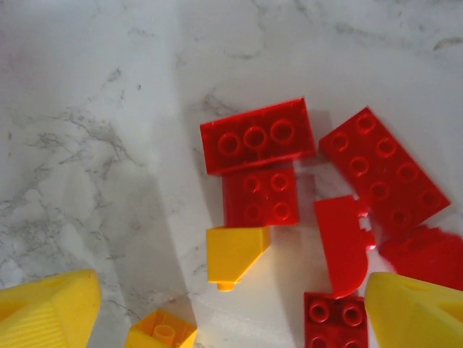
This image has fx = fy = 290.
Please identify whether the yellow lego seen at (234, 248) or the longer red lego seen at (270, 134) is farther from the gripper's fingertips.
The longer red lego
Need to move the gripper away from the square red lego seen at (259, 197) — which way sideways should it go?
Left
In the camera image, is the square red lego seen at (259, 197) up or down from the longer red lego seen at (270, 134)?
Down
